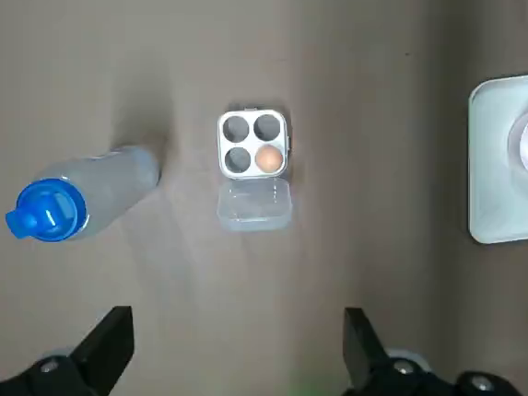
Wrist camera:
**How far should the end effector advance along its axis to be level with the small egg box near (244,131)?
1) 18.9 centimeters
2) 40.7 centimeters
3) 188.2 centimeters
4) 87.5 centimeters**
2

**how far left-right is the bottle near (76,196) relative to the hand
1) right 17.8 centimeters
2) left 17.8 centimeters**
2

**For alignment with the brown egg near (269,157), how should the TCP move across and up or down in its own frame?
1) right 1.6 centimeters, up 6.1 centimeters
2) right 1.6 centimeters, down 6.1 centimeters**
1

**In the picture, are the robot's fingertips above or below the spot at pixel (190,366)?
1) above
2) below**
1

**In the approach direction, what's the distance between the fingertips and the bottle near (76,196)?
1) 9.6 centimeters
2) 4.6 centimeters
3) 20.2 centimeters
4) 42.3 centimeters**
3

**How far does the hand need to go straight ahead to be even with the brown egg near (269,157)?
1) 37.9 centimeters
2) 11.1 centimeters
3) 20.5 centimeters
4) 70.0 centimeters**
1

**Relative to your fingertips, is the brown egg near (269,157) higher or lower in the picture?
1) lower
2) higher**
2

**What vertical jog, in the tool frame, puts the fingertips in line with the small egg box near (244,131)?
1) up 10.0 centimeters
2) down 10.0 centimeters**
1

